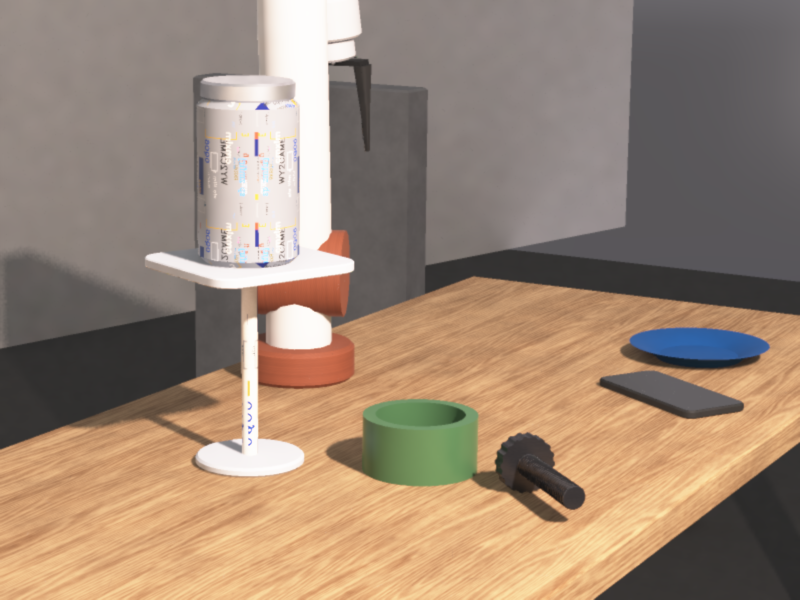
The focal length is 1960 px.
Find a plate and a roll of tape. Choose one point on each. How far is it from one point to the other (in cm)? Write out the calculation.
Plate: pixel (699, 346), depth ≈ 208.4 cm
Roll of tape: pixel (420, 446), depth ≈ 159.7 cm
Gap in the image plane ≈ 31.0 cm
Depth gap = 208.4 - 159.7 = 48.7 cm
Distance = √(gap in the image plane² + depth gap²) = √(31.0² + 48.7²) = 57.7 cm
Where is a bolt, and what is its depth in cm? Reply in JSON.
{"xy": [535, 470], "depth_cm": 155.1}
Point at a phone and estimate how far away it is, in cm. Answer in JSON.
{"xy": [671, 394], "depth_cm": 187.1}
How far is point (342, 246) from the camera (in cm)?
190.2
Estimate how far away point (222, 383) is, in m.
1.92
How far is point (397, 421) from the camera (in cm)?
167.7
